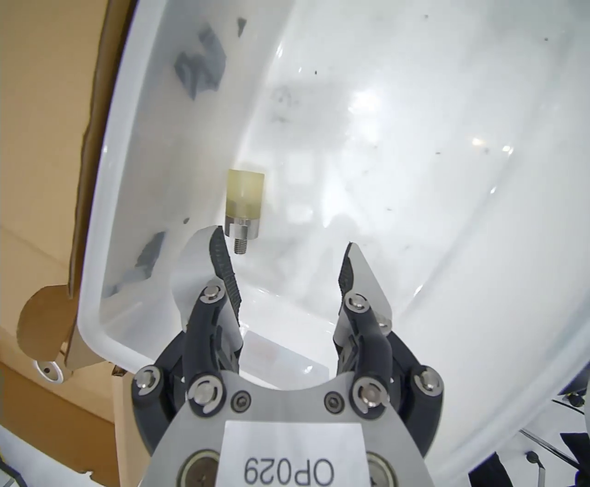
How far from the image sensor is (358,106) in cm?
14.0

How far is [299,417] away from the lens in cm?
5.4

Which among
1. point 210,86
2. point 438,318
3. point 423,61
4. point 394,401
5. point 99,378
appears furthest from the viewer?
point 99,378

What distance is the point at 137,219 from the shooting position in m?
0.097

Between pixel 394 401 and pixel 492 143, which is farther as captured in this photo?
pixel 492 143

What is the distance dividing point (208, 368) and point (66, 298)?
130mm

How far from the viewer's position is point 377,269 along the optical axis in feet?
0.551

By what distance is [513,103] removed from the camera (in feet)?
0.419

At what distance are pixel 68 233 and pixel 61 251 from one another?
0.056 ft

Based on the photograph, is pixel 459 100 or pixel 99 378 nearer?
pixel 459 100

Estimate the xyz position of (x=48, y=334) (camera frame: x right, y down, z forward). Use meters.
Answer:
(-0.148, 0.054, 0.126)

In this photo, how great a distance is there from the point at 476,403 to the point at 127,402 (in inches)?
12.07

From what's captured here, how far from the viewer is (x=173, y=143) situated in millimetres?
97

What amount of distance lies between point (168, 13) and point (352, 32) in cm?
11.8

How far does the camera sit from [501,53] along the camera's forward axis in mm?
121

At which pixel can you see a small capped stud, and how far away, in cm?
(244,203), 14.7 cm

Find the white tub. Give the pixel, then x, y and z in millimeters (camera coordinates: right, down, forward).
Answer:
(95,258), at (-78, 5, 87)

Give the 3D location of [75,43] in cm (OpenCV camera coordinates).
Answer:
(-10.8, -10.5, 9.9)

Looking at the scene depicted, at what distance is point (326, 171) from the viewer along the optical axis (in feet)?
0.504
